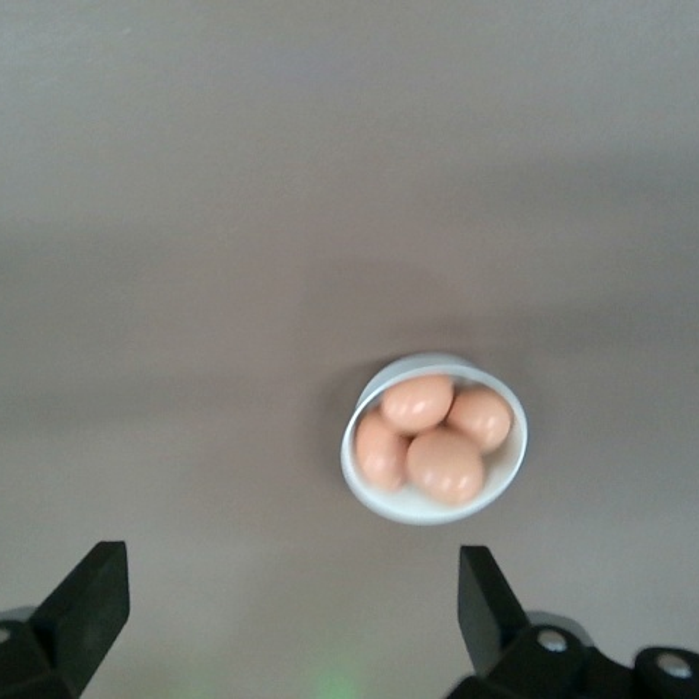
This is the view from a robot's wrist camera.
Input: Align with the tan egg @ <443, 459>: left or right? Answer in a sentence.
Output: For alignment with the tan egg @ <443, 459>, the direction of travel is right.
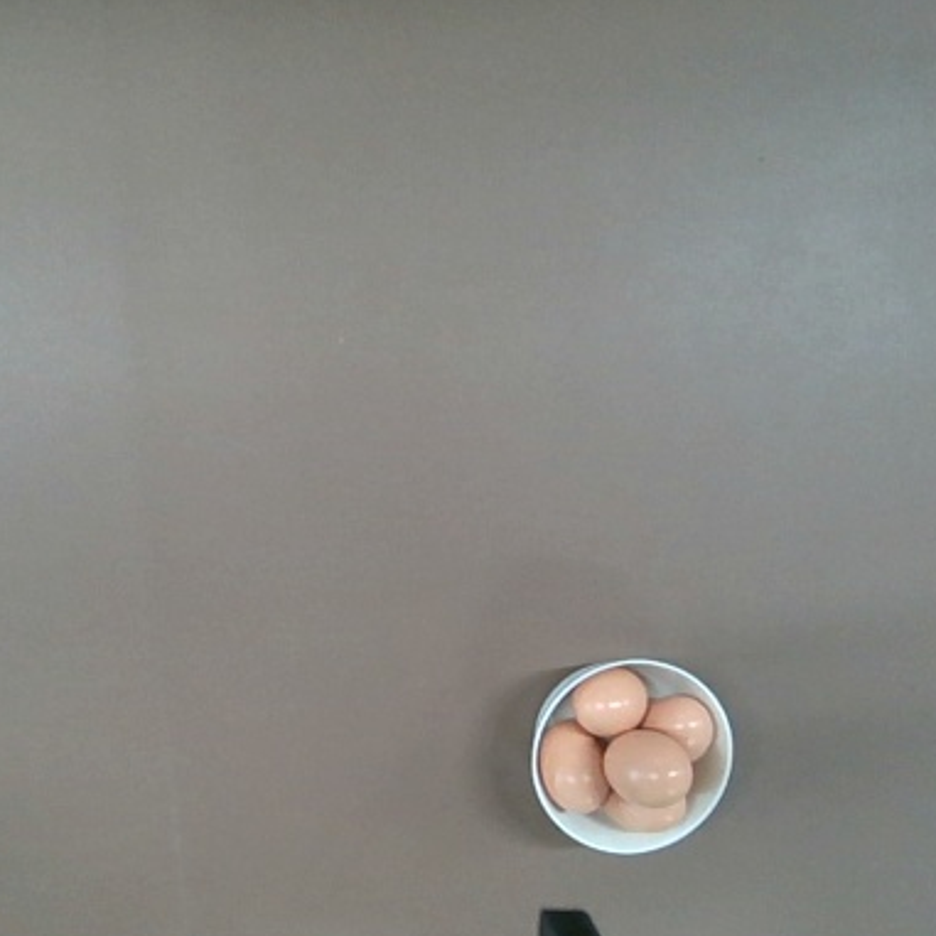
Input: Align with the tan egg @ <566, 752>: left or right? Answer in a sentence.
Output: For alignment with the tan egg @ <566, 752>, the direction of travel is right.
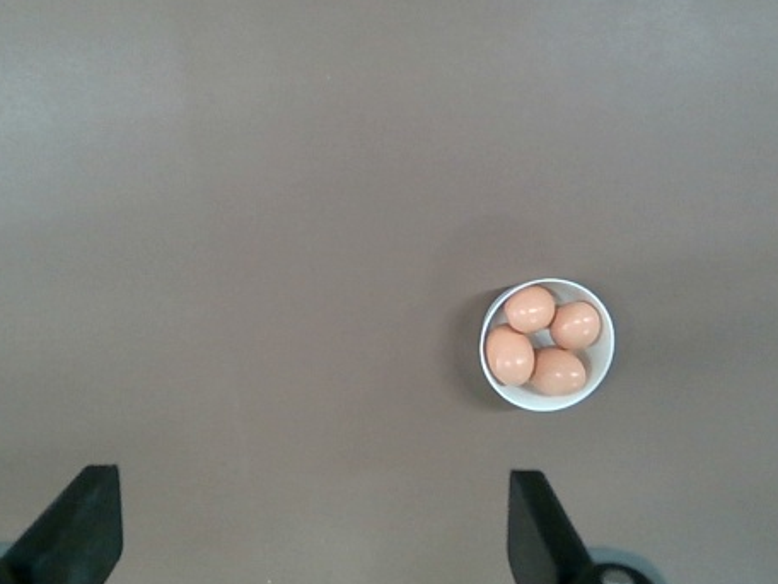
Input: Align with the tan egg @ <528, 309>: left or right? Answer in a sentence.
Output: For alignment with the tan egg @ <528, 309>, the direction of travel is right.
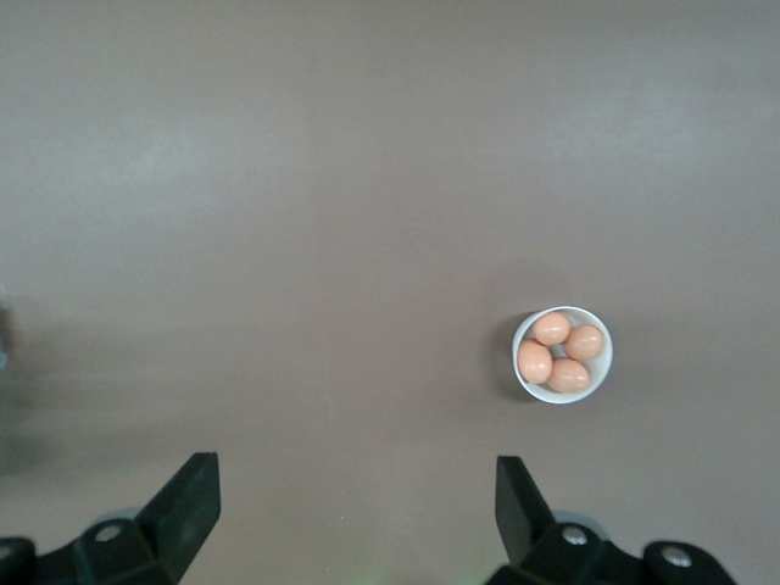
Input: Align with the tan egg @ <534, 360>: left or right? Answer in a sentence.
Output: For alignment with the tan egg @ <534, 360>, the direction of travel is right.
